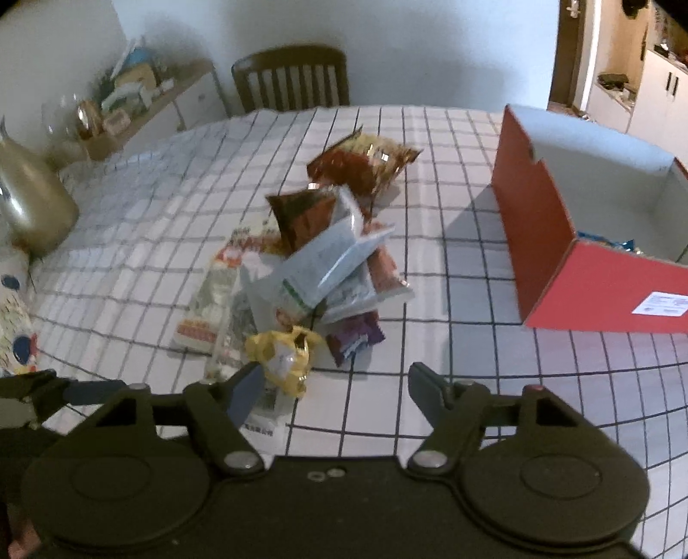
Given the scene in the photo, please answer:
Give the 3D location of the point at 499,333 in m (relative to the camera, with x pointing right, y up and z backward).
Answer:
(0.136, -0.034, -0.244)

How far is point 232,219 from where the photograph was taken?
0.37 meters

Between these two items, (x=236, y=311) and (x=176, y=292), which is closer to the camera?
(x=236, y=311)

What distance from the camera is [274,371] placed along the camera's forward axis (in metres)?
0.23

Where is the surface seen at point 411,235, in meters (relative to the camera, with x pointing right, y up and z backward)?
(0.075, 0.059, -0.317)

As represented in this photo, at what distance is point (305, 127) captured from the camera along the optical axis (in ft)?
1.60

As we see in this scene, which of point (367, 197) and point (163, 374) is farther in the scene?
point (367, 197)

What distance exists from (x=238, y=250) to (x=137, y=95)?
0.80 m

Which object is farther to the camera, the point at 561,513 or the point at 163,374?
the point at 163,374

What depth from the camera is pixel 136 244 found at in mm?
378

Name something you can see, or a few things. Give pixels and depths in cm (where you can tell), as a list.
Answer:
- yellow packet [284,353]: 21.5 cm
- sideboard [158,127]: 73.3 cm
- gold jug [30,202]
- red box [602,293]: 17.9 cm
- purple packet [355,336]: 24.8 cm
- blue packet [611,243]

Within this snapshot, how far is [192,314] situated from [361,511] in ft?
0.91

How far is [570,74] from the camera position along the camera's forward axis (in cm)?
175.5

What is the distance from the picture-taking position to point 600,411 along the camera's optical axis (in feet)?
0.61

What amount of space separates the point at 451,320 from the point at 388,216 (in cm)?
13.9

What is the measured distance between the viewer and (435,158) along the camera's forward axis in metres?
0.39

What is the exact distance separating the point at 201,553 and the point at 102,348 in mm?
356

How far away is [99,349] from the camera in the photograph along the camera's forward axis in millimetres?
288
